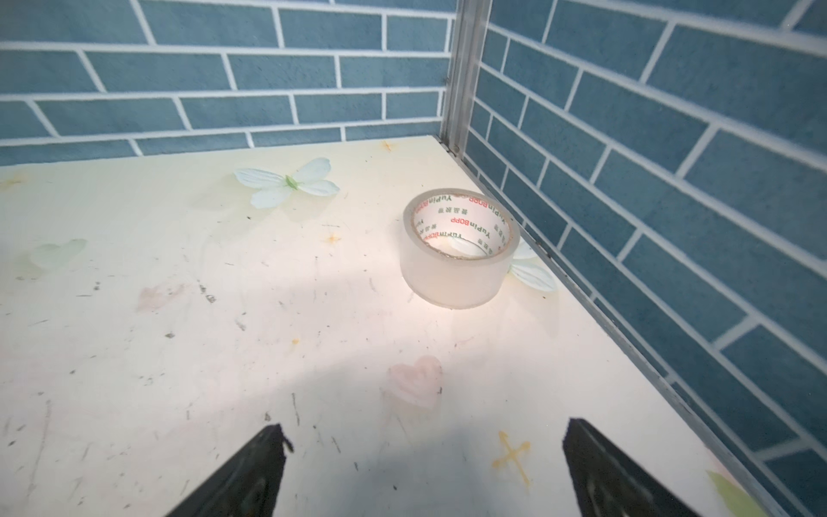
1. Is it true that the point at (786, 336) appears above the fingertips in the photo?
Yes.
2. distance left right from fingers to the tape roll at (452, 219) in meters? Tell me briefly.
Estimate: 0.033 m right.
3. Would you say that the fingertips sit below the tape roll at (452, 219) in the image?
Yes.
